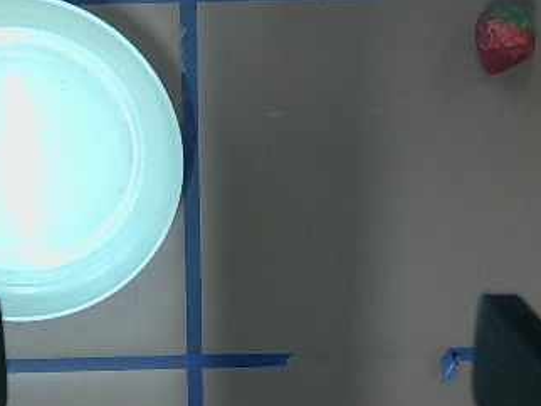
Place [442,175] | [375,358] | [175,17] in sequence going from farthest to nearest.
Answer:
[375,358]
[442,175]
[175,17]

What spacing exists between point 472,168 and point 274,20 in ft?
0.50

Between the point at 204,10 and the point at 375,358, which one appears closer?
the point at 204,10

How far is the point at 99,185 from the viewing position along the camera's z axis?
0.47m

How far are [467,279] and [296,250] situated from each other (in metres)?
0.11

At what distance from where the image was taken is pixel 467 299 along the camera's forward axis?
522mm

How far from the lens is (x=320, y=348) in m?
0.52

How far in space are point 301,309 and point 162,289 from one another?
0.293ft

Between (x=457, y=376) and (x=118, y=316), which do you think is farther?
(x=457, y=376)

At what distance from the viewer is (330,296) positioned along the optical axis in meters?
0.51

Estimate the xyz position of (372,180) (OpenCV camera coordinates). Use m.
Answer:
(0.061, -0.014, 0.490)

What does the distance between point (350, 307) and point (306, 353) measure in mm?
41

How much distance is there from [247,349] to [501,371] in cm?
38.7

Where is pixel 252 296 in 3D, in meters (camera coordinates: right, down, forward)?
(-0.012, 0.059, 0.507)

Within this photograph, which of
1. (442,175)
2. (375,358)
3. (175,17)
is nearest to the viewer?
(175,17)

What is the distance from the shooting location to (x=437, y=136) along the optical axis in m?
0.48

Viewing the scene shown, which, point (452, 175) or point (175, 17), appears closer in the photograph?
point (175, 17)

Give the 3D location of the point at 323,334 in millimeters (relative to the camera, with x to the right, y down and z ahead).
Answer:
(33, 84, 520)

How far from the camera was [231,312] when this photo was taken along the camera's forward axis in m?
0.51

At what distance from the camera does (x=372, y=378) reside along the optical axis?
534 mm

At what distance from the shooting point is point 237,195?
483mm

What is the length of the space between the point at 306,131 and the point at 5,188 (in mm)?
184

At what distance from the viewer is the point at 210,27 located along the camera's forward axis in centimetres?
44.9
